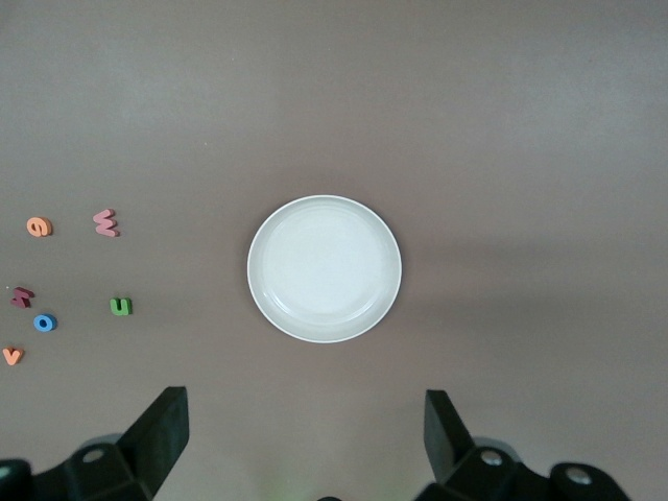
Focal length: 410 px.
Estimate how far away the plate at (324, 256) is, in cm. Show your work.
Physical span: about 19.8 cm
Edges: (247, 269), (401, 269)
Apparent span = 401 - 247 = 154 px
Depth = focal length * physical span / apparent span = 410 * 19.8 / 154 = 52.7 cm
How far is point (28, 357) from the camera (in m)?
0.574
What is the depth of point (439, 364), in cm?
57.8
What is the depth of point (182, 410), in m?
0.145
